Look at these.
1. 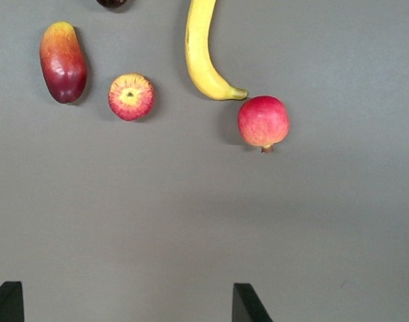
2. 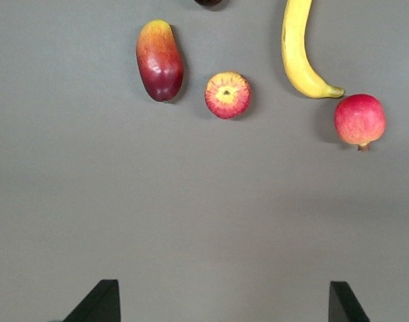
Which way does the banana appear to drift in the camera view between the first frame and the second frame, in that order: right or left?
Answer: Right
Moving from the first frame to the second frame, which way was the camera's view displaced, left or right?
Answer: Left
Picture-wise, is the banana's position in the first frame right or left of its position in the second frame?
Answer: Left
